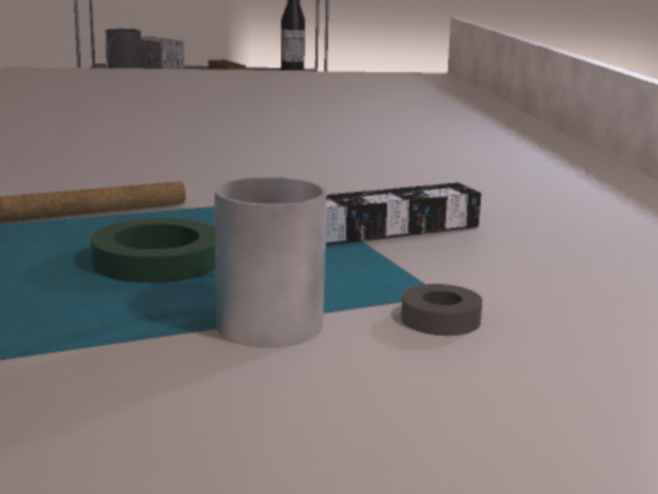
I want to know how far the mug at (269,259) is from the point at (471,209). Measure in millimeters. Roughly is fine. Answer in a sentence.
It's about 367 mm.
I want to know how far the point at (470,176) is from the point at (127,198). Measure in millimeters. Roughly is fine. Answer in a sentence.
It's about 445 mm.
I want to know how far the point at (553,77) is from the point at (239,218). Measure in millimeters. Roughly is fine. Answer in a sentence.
It's about 1019 mm.
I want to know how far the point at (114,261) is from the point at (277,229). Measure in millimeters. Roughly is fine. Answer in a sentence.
It's about 209 mm.
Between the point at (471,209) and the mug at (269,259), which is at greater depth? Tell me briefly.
The point at (471,209), by depth.
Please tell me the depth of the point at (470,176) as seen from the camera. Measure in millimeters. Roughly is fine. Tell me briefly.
1233 mm, roughly.
